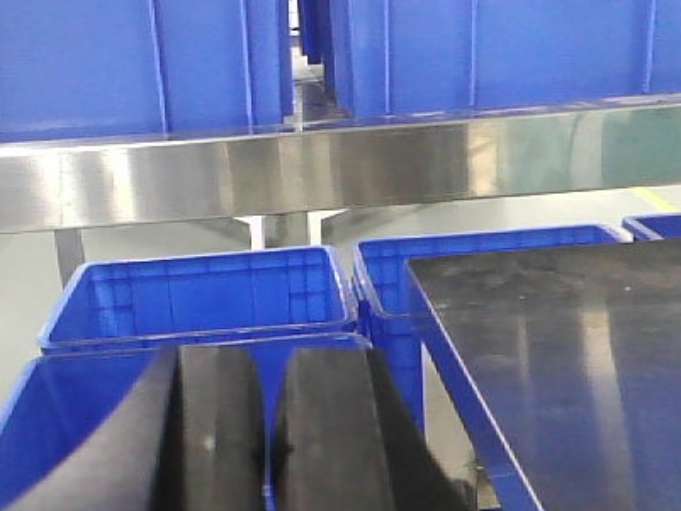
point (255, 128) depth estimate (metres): 0.62
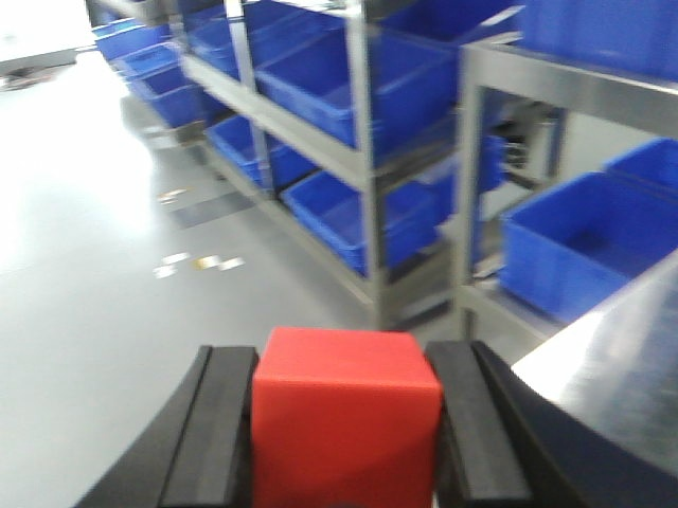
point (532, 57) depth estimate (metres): 0.80
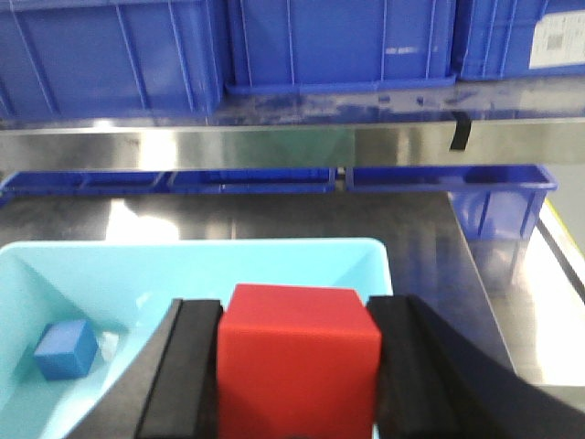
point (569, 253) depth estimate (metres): 1.11
